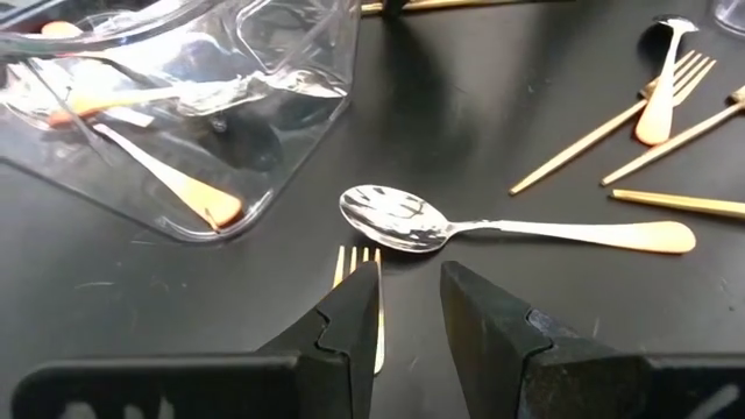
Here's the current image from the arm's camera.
> To point the jaws dead-on at the gold fork at (694, 65), how much should they move horizontally and vertically in the gripper's frame? No need to be exact.
Roughly 0.22 m to the right and 0.06 m up.
> How far does the TCP still need to travel forward to reach the level of the spoon at (394, 217)? No need to be exact.
Something like 0.06 m.
> What forward advance puts the fingertips level with the gold fork at (694, 65)? No need to be exact.
0.19 m from the fingertips.
